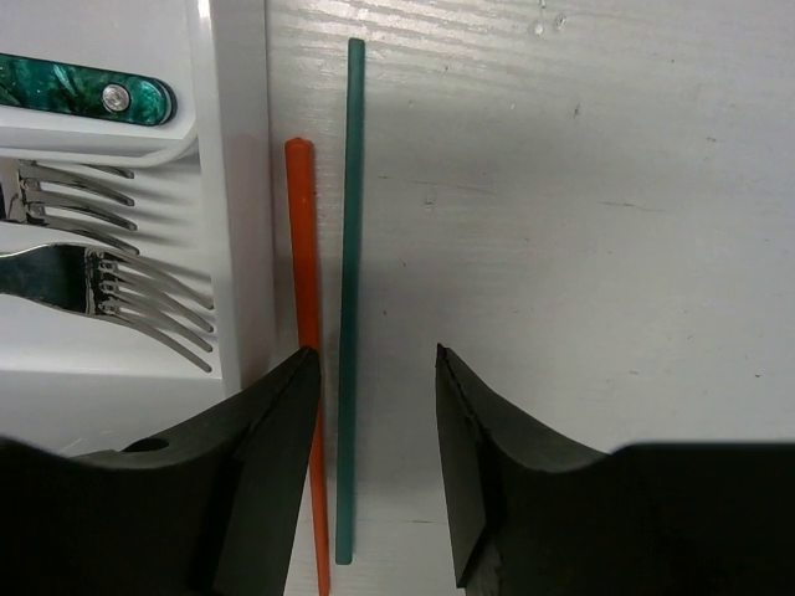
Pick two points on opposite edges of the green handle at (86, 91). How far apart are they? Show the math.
Real size ≈ 1.2 cm
Edge pixels: (83, 116), (90, 67)
Apparent size = √((90 - 83)² + (116 - 67)²) = 49 px
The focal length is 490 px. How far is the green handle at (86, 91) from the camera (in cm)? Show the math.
Distance = focal length × real size / apparent size = 490 × 1.2 / 49 = 12.0 cm
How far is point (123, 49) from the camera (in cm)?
12.2
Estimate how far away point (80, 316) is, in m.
0.153
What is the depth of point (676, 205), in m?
0.146
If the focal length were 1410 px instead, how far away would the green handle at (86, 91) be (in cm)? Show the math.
Distance = focal length × real size / apparent size = 1410 × 1.2 / 49 = 34.5 cm
